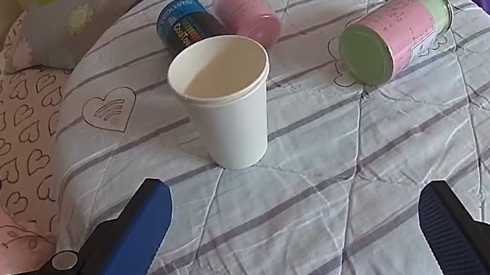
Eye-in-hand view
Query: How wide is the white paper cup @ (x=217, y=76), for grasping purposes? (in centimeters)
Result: 5.8 cm
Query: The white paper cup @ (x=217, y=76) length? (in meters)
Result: 0.102 m
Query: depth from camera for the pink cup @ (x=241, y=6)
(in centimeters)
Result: 39.7 cm
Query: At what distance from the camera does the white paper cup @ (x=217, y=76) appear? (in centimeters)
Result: 27.5 cm
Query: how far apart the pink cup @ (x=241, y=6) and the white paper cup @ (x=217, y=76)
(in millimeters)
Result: 146 mm
